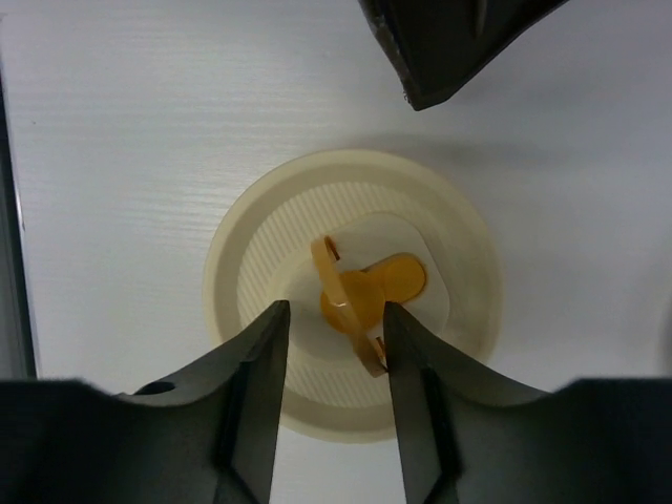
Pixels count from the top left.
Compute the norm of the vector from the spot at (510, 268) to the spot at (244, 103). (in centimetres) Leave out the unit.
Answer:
16.3
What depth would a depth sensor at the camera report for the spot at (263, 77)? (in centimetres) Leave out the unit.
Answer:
20.2
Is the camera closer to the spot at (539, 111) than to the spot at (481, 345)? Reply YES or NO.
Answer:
NO
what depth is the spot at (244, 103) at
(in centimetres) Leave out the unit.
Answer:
20.5
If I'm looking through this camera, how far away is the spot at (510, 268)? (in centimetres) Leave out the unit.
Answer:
22.0
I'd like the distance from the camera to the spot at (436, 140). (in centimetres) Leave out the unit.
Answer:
20.6
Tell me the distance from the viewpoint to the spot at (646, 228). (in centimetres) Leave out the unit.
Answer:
21.2
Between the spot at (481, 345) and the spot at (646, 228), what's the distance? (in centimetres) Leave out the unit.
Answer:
12.5
